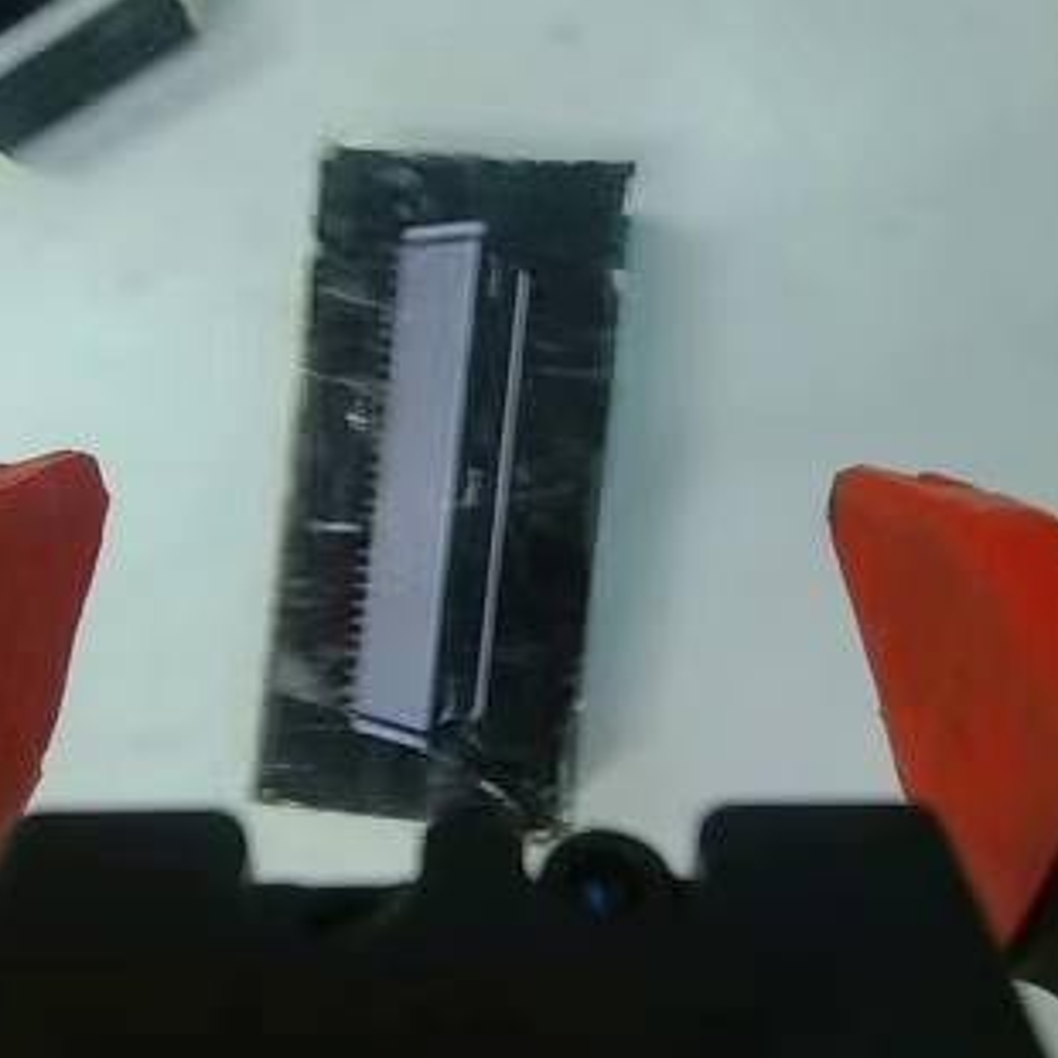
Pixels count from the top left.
Quick question, how long is the lid?

Roughly 0.114 m

The lid — depth?

Roughly 0.174 m

The lid width?

Roughly 0.055 m

